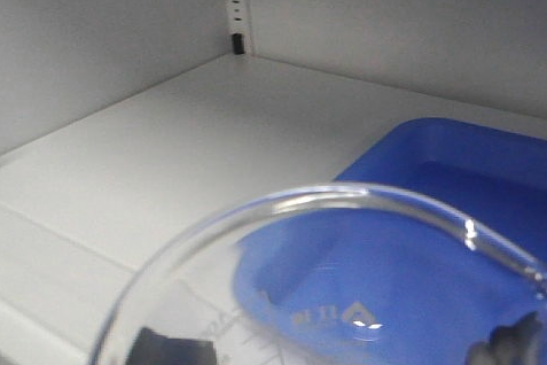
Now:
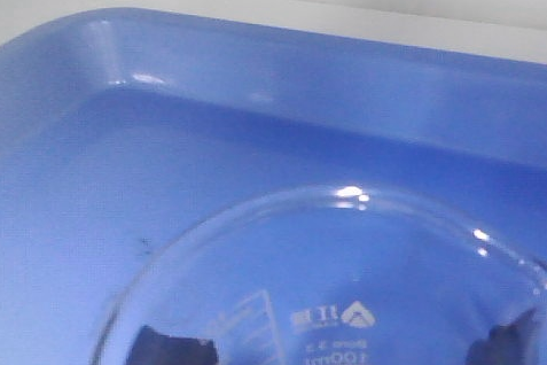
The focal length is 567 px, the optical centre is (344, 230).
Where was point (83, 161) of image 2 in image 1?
hidden
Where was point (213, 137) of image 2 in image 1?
[485, 194]
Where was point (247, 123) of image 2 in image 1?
[502, 188]
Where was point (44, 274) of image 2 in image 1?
hidden
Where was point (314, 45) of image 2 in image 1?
out of view
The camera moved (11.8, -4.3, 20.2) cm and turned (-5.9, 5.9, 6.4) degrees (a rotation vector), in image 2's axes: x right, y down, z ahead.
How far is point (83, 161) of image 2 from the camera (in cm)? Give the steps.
In image 1: hidden, so can't triangulate
Depth by eye ≈ 24.6 cm
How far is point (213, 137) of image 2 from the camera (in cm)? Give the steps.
In image 1: (485, 194)
Lens distortion: small
Without the rotation = (485, 194) rotated by (5.9, -5.9, -6.4) degrees = (418, 124)
Disparity in x = 418 - 213 = 205 px
Pixels from centre = 418 - 344 = 74 px
Depth = (focal length × move right - pixels from centre × move ahead) / disparity = (567 × 11.8 - 74 × 20.2) / 205 = (6690.6 - 1494.8) / 205 = 5195.8 / 205 = 25.3 cm
